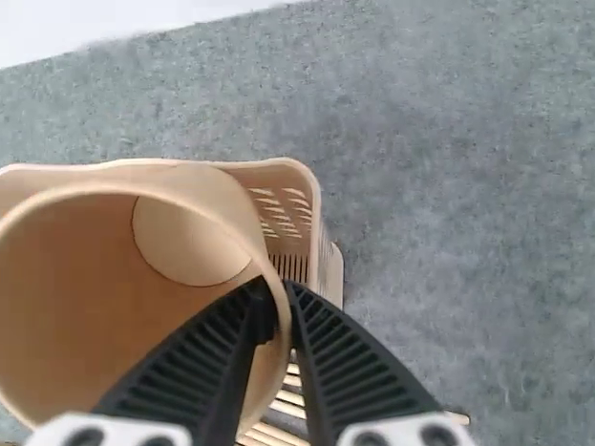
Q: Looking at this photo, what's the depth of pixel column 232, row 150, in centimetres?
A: About 35 cm.
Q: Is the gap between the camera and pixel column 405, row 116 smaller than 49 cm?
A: Yes
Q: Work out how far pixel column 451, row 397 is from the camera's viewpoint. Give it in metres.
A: Its depth is about 0.28 m.
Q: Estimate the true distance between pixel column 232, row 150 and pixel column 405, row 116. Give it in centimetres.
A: That's roughly 14 cm.
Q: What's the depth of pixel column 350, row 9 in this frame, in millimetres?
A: The camera is 355 mm from pixel column 350, row 9.
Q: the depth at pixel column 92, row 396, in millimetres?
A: I'd estimate 142 mm.
